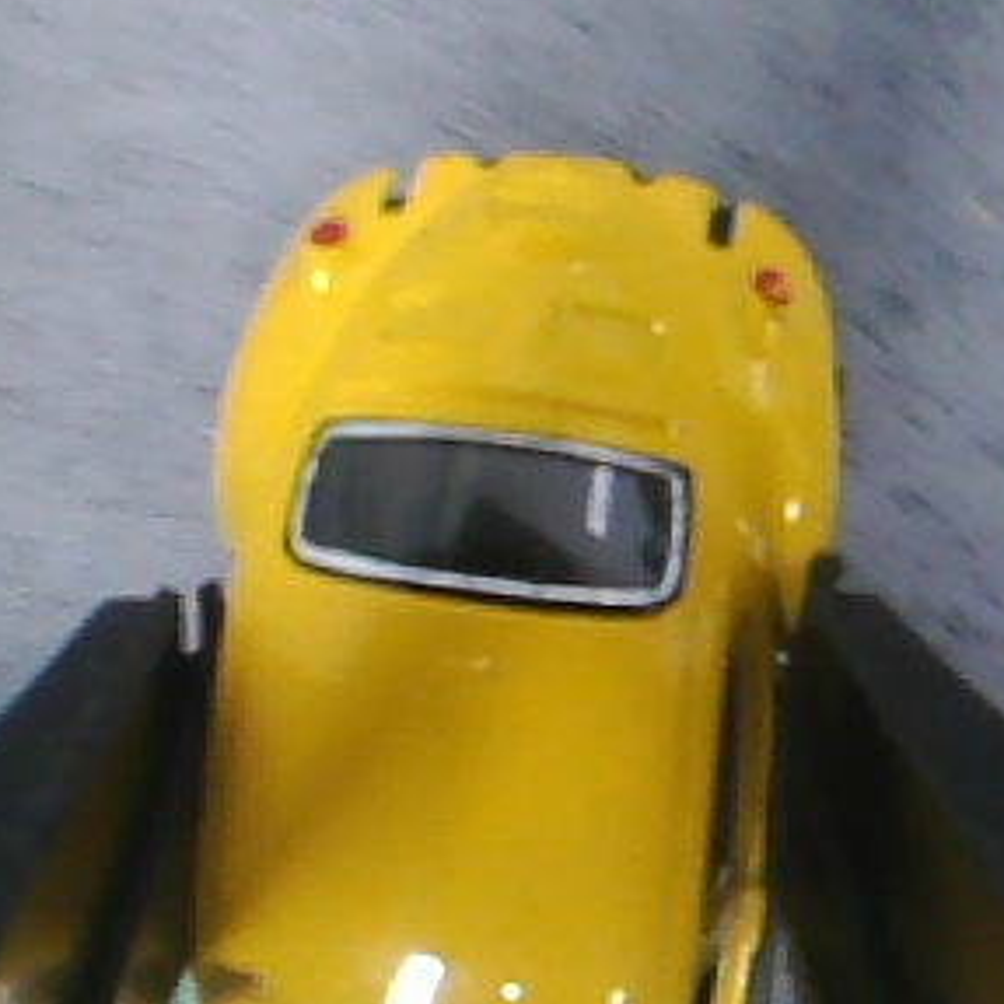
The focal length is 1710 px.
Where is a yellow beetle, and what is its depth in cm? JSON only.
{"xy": [533, 411], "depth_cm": 11.3}
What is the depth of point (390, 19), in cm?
27.7
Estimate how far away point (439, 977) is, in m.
0.105
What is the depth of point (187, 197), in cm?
29.0
